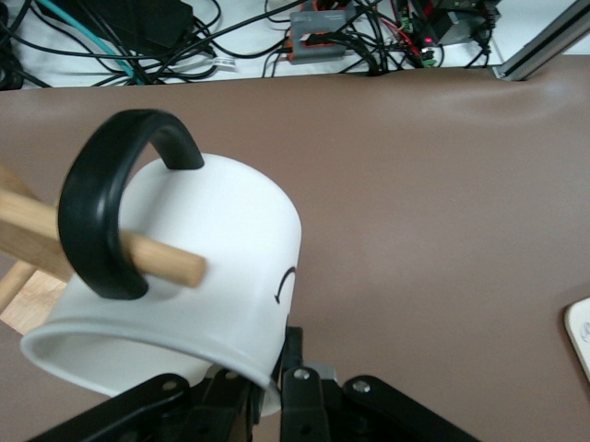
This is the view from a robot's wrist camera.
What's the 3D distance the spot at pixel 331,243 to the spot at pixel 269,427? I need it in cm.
About 23.5 cm.
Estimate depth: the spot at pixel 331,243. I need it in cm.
It's about 48.7 cm away.
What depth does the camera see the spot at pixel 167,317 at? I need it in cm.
Around 10.7 cm.
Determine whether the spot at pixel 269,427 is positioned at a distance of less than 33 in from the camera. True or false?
true
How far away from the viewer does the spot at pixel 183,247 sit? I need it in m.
About 0.122 m.
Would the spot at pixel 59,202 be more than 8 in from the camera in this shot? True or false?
false
